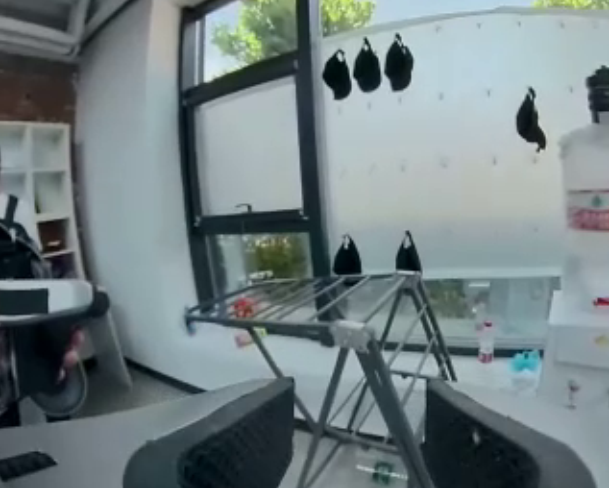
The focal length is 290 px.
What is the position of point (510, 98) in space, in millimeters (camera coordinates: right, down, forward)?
(857, -631, 966)

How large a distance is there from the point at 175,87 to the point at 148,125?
33.4 cm

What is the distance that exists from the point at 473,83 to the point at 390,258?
0.903 meters

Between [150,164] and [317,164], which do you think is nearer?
[317,164]

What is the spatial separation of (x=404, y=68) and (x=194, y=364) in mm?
2017

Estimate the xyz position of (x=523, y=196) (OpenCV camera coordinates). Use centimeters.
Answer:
(93.0, -20.5, 101.8)

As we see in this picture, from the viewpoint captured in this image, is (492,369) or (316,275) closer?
(492,369)

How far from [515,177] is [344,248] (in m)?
0.870

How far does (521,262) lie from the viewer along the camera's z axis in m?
1.067

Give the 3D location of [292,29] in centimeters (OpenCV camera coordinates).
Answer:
(-9.8, -114.8, 136.2)

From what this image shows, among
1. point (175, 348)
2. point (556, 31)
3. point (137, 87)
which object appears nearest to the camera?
point (556, 31)

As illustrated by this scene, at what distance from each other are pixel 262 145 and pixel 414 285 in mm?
1127

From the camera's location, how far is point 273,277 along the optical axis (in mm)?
1771

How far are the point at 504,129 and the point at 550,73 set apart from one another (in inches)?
13.31

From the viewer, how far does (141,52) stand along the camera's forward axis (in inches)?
60.07

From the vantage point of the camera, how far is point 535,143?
0.945 meters

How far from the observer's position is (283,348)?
1.728 metres

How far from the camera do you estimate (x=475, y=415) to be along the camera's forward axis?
66mm

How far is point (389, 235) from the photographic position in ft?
4.441

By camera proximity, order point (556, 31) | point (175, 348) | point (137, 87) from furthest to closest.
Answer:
point (175, 348) > point (137, 87) > point (556, 31)

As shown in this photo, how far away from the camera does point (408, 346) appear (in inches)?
52.69

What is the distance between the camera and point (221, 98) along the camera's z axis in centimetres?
166.0
